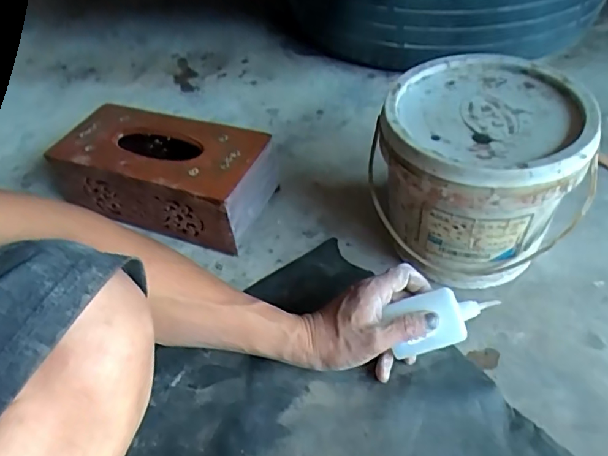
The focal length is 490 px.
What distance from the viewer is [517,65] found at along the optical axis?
490 mm

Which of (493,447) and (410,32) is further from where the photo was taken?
(410,32)

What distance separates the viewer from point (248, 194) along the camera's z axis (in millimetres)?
552

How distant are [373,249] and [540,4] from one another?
0.475m

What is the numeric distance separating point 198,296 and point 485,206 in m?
0.251

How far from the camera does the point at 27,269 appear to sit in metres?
0.261

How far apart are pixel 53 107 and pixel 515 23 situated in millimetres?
771

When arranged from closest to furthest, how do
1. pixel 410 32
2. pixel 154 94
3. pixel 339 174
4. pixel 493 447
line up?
1. pixel 493 447
2. pixel 339 174
3. pixel 410 32
4. pixel 154 94

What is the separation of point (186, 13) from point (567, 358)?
3.350 ft

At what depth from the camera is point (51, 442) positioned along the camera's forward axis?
25.3 centimetres

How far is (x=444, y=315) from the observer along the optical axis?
0.445 metres

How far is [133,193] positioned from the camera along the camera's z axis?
577 millimetres

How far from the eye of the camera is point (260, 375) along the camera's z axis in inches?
18.18

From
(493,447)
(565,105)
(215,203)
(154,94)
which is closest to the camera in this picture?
(493,447)

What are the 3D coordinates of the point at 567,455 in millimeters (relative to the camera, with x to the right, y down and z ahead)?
(219, 189, 406)

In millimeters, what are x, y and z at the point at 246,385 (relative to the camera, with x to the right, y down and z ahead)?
(-54, 148, 456)

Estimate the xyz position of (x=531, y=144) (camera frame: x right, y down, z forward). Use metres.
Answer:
(0.200, -0.073, 0.429)

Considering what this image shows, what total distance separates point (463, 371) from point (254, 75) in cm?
63.4

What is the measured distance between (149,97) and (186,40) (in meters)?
0.213

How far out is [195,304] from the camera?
38.8 centimetres

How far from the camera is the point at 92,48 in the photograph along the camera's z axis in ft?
3.346

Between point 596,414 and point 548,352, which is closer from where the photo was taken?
point 596,414

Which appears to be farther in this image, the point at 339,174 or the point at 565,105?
the point at 339,174
